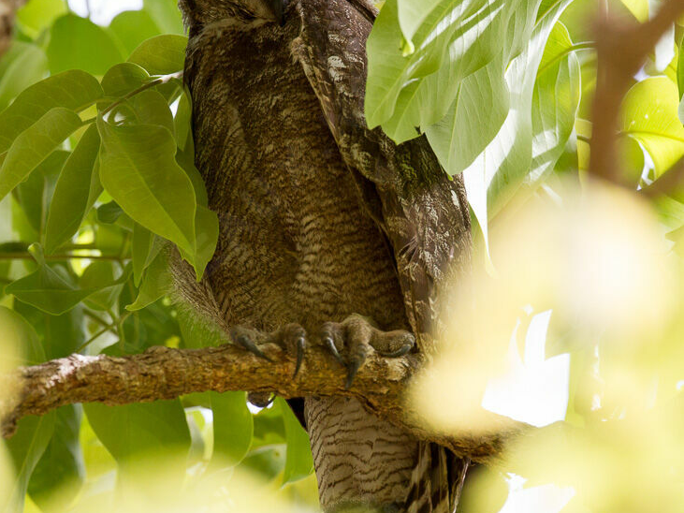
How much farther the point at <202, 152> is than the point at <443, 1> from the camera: 0.34 metres.
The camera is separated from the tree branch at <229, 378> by 0.85 metres.
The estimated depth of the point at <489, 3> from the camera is 0.76 metres.
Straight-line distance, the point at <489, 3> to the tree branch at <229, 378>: 0.28 metres.
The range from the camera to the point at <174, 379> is 0.82 metres.
